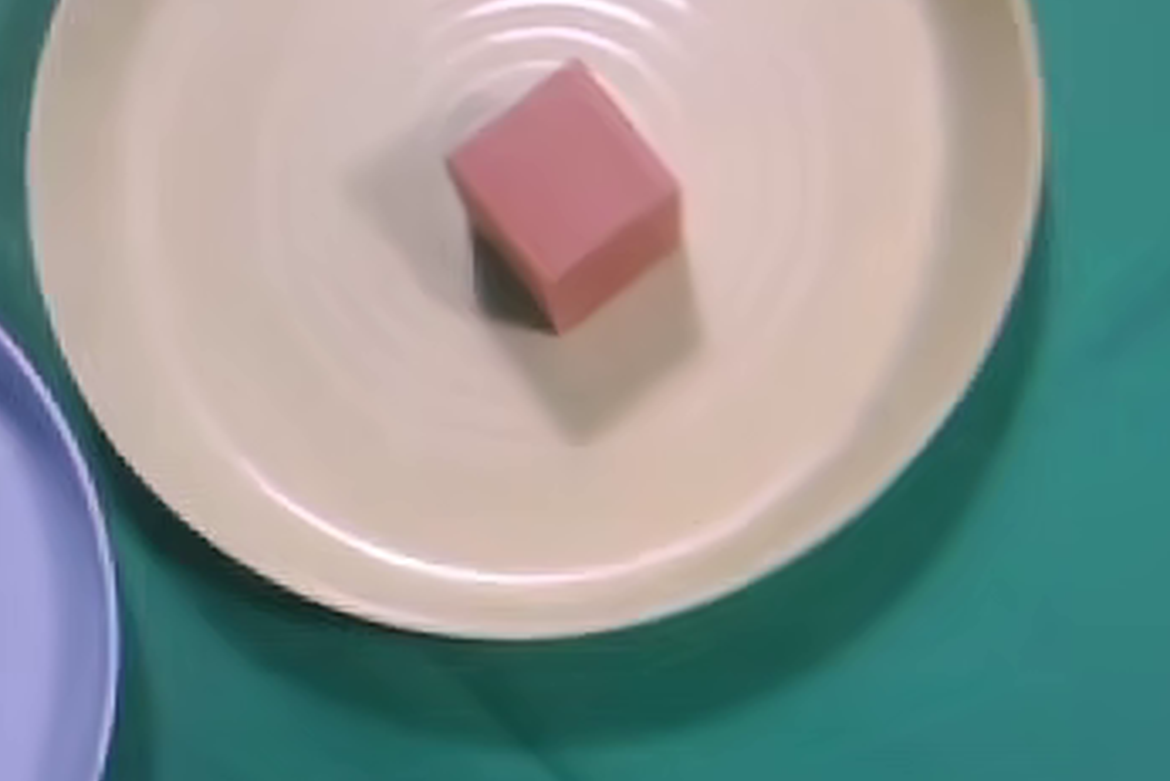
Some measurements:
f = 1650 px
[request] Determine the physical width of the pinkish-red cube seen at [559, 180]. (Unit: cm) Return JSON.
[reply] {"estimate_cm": 3.7}
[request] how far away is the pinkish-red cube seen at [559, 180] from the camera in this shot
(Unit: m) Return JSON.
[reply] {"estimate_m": 0.327}
